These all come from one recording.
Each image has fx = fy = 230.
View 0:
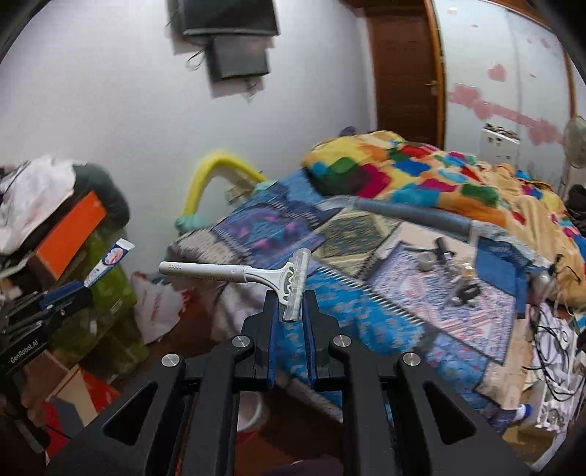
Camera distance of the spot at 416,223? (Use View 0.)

Its depth is about 58.1 cm.

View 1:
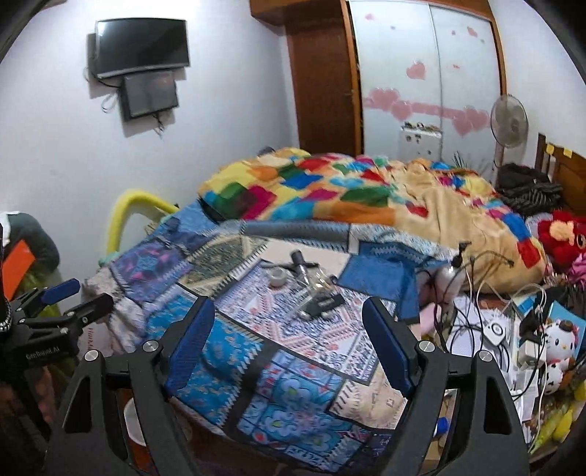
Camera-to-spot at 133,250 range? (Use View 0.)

96.7 cm or so.

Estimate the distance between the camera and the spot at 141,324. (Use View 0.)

The camera is 80.2 cm from the spot at 141,324.

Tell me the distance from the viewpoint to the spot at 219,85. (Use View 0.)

101.2 cm, roughly.

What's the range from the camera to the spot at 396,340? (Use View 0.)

30.1 cm, roughly.

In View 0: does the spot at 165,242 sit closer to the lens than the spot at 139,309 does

No

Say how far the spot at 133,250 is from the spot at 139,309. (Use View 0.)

Just about 32.9 cm.

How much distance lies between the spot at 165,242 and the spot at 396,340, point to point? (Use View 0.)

They're about 116.4 cm apart.

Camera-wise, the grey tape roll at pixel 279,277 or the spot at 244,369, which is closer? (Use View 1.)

That would be the spot at 244,369.

